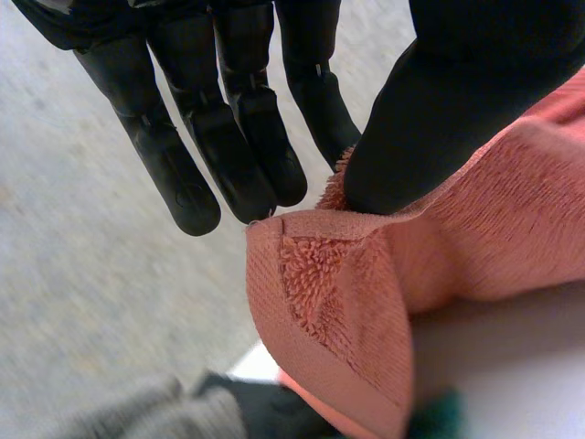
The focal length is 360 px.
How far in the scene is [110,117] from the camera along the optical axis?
1.814 feet

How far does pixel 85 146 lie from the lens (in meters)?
0.534

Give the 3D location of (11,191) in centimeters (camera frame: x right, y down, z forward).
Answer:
(-39.1, -4.3, 49.3)

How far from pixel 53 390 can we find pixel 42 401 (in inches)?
0.69

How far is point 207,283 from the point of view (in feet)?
1.854

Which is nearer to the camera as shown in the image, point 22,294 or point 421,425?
point 421,425

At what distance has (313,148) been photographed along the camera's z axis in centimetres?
66.7

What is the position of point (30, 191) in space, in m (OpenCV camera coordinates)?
(-0.370, -0.044, 0.501)

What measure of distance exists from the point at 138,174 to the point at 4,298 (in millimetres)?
242

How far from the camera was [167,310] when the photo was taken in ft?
1.768

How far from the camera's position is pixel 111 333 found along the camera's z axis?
1.668 ft

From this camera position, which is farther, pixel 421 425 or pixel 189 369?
pixel 189 369

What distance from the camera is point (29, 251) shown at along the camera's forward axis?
48.9 cm

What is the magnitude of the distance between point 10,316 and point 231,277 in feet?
0.978

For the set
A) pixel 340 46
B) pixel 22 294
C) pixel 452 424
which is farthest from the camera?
pixel 340 46

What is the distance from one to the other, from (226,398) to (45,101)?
0.523m

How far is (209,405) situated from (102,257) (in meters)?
0.393

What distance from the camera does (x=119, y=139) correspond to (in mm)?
553

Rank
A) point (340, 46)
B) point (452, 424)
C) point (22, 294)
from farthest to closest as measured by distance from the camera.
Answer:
point (340, 46), point (22, 294), point (452, 424)

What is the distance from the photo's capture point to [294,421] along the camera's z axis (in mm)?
223

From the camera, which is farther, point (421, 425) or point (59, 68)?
point (59, 68)

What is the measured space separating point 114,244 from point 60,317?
120 mm

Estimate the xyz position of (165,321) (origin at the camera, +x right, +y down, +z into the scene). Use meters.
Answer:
(-0.191, 0.148, 0.535)
